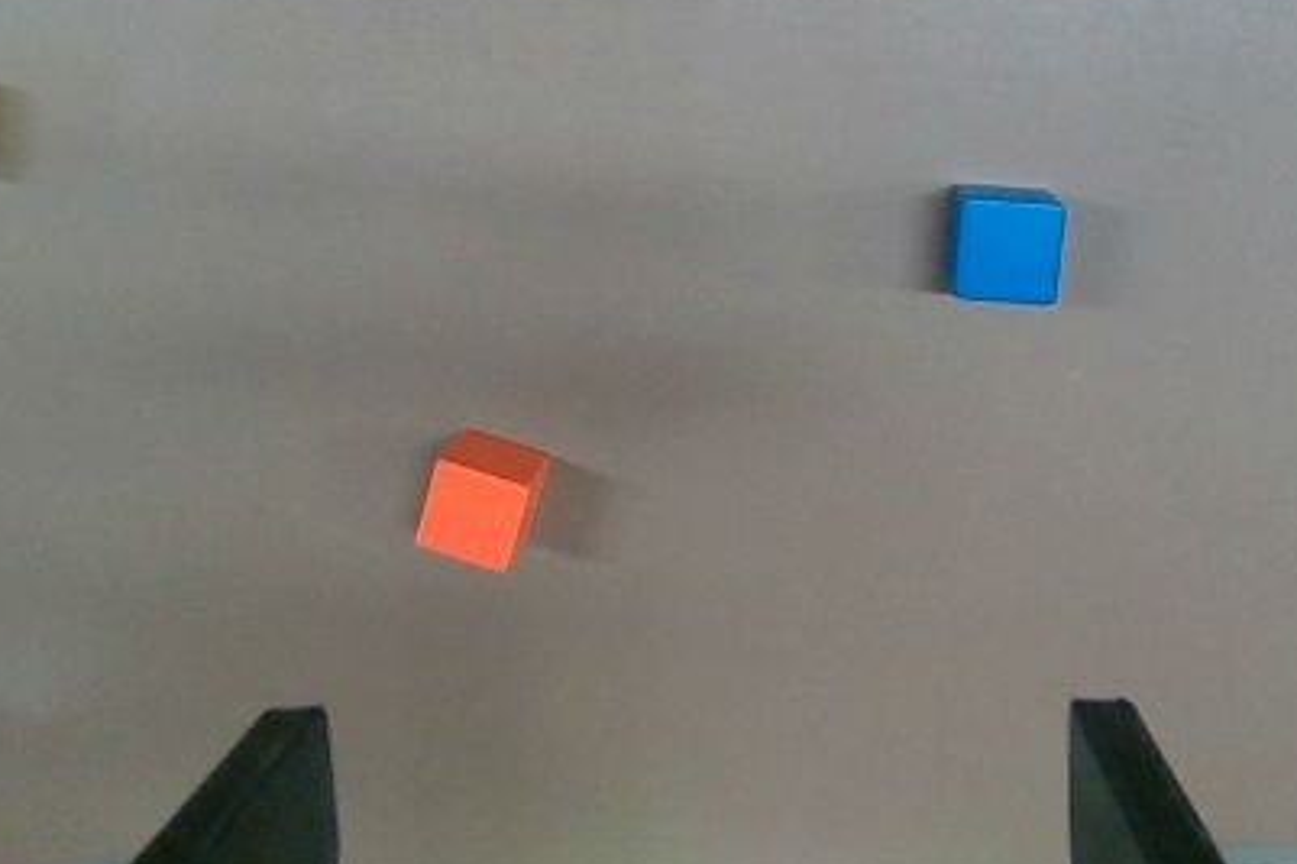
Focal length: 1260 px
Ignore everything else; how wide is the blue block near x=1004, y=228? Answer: 5.1 centimetres
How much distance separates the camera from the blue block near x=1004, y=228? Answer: 59.1 centimetres
